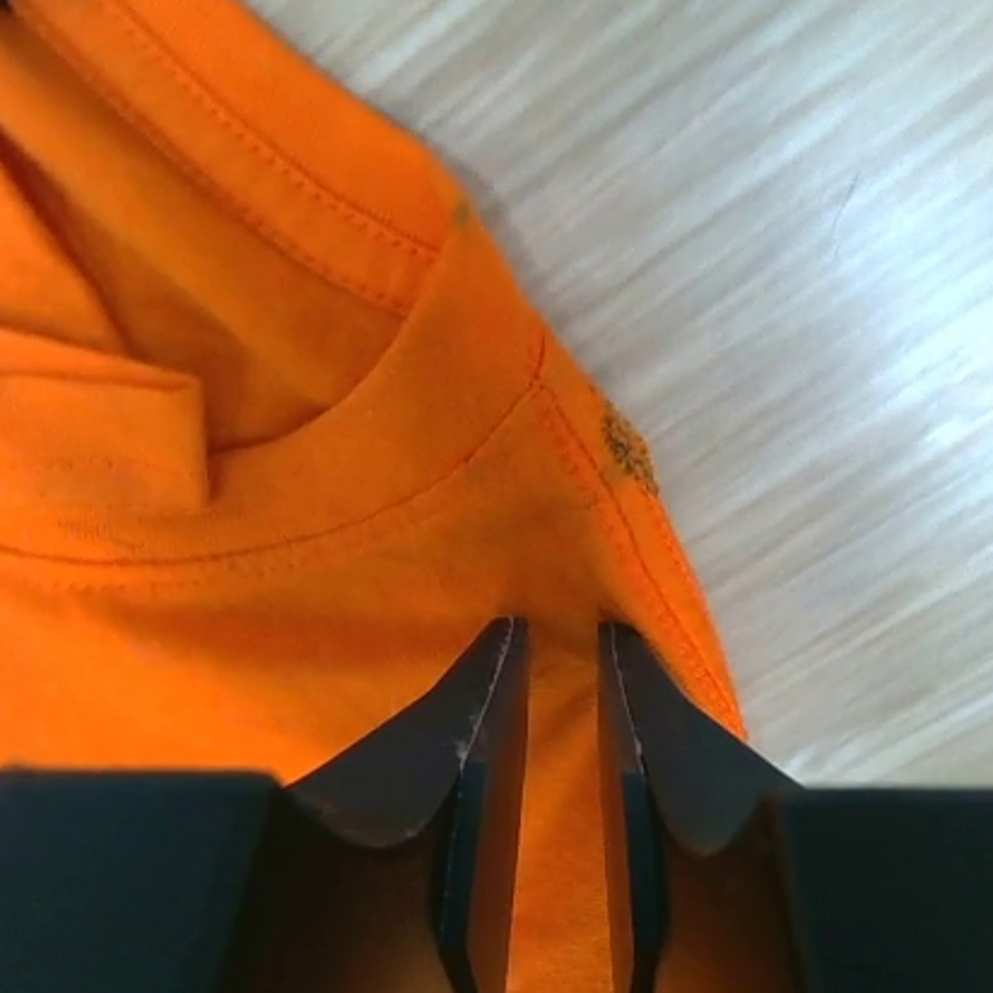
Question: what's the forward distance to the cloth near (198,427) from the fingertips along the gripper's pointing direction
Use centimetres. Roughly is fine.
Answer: 2cm.

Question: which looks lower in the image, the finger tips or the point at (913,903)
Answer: In the image, the point at (913,903) appears lower than the finger tips.

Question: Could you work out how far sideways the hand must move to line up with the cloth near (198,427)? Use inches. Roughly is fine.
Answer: Looks like 2in to the left.

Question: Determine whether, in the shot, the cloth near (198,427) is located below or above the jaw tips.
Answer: In the shot, the cloth near (198,427) is above the jaw tips.

